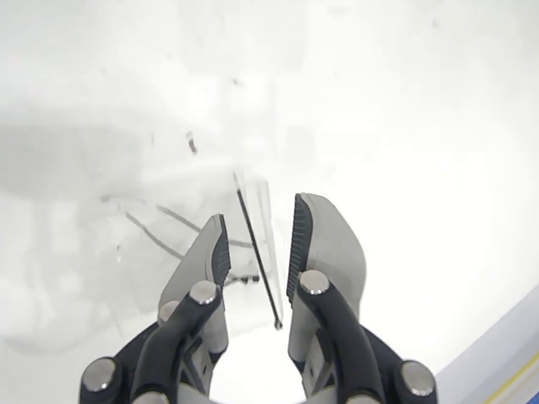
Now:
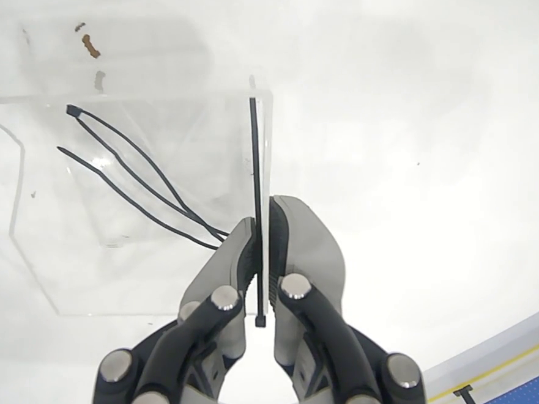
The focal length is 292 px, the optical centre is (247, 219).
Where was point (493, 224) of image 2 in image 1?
[436, 266]
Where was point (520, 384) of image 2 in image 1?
out of view
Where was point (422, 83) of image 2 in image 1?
[384, 173]
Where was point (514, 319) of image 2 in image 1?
[464, 348]
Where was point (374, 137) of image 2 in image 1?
[358, 206]
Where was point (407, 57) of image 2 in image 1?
[375, 158]
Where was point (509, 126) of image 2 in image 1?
[437, 199]
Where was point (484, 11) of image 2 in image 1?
[416, 133]
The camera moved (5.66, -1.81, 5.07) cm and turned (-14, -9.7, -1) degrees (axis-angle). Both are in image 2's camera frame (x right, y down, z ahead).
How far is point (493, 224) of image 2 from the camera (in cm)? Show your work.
Match in image 1: (436, 266)
Lens distortion: too large to triangulate
Depth ~ 18.9 cm
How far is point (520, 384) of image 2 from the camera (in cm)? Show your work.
Match in image 1: out of view, so can't triangulate
Depth ~ 204.6 cm
